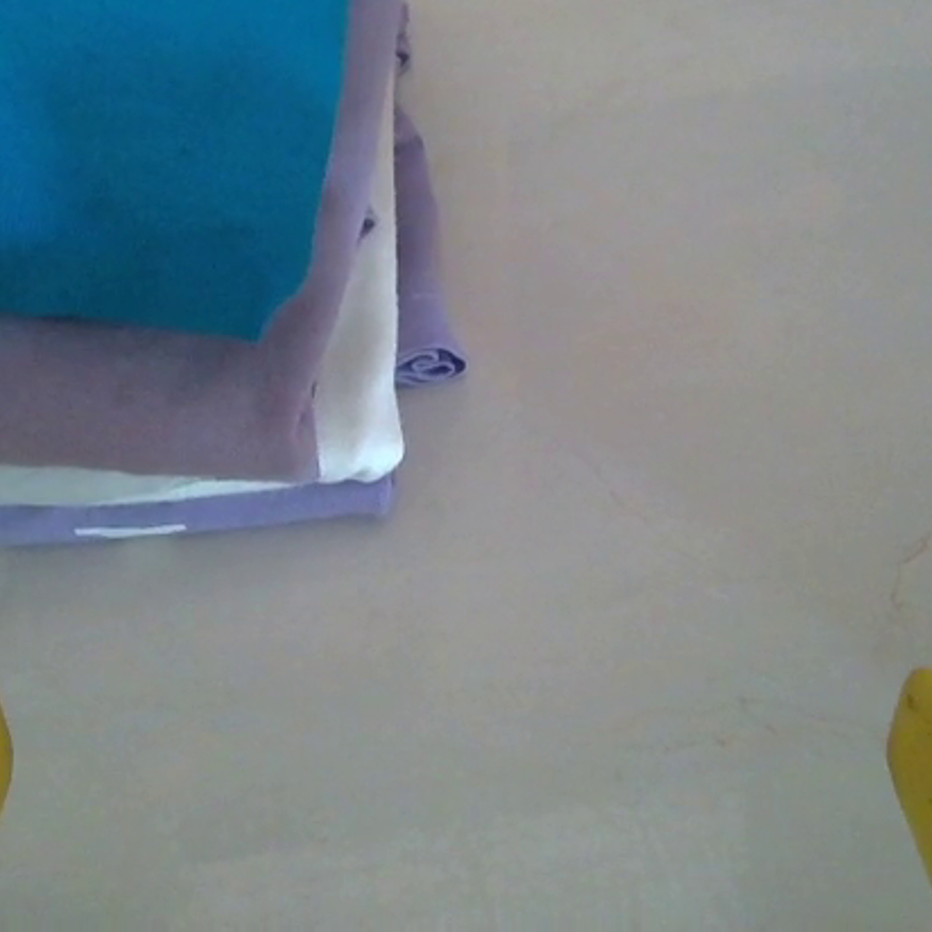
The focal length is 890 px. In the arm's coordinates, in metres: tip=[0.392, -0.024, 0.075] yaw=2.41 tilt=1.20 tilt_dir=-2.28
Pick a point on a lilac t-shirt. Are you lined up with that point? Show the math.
Lilac t-shirt: pixel (1, 394)
Spot straight below the gripper: (474, 874)
Error right in the picture ~ -0.067 m
Error up in the picture ~ 0.054 m
Picture right, in the arm's axes = (cos(yaw), sin(yaw)) = (cos(2.41), sin(2.41)) = (-0.744, 0.668)
Picture up, in the arm's axes = (-sin(yaw), cos(yaw)) = (-0.668, -0.744)
Move = error right * picture right + error up * picture up = -0.067 * (-0.744, 0.668) + 0.054 * (-0.668, -0.744) = (0.014, -0.085) m
Target = tip + move = (0.392, -0.024) + (0.014, -0.085) = (0.406, -0.109) m
Length of the move = sqrt(0.014**2 + (-0.085)**2) = 0.086 m
Lined up (within 0.02 m)? 0.086 >= 0.02, so no
